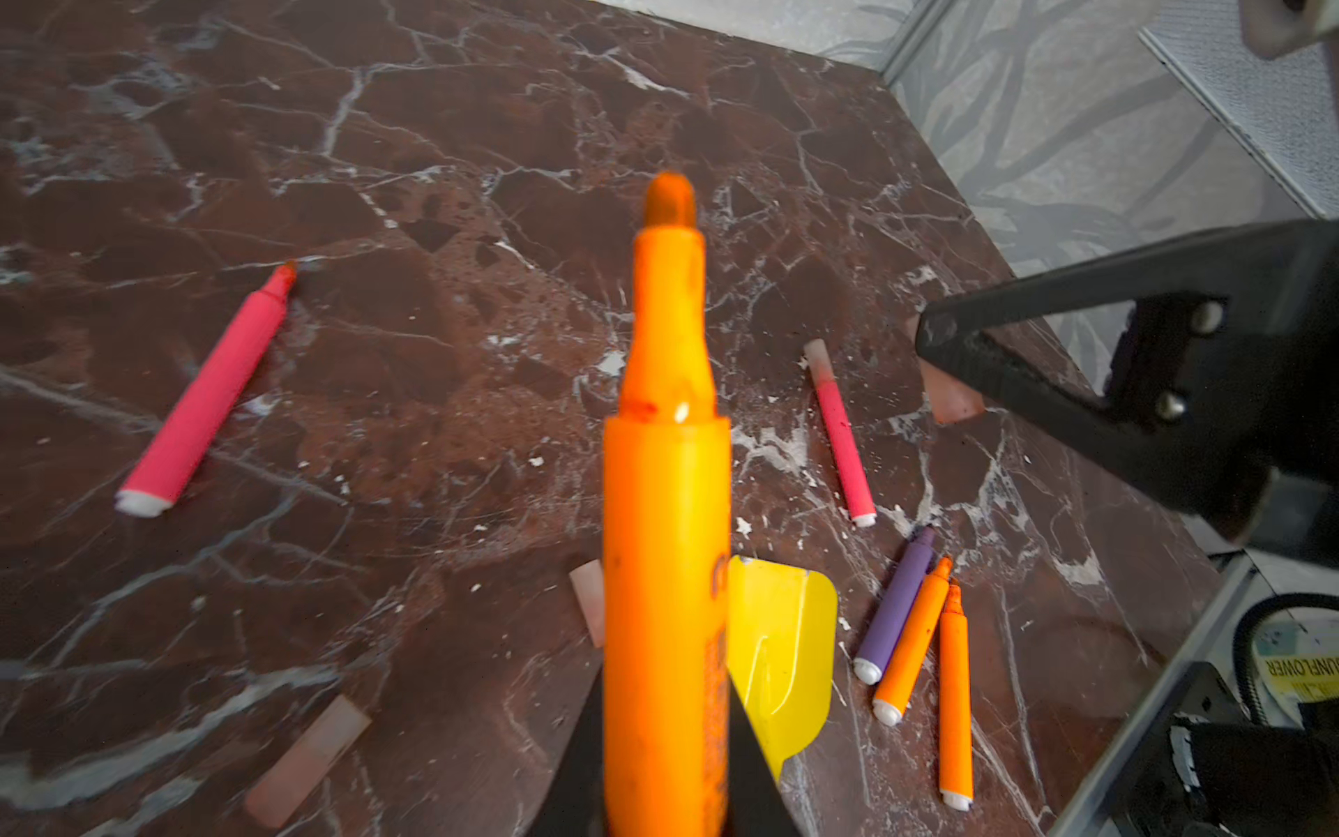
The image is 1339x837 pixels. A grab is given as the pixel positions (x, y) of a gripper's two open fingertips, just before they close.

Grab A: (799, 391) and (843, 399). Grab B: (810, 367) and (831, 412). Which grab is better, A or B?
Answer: A

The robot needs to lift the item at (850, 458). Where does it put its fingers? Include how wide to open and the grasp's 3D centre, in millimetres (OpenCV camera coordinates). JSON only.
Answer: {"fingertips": [[800, 429], [863, 437]], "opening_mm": 58, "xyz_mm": [120, 12, 342]}

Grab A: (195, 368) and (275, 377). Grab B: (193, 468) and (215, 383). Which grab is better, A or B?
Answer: A

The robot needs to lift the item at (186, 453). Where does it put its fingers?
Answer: [[183, 368], [277, 392]]

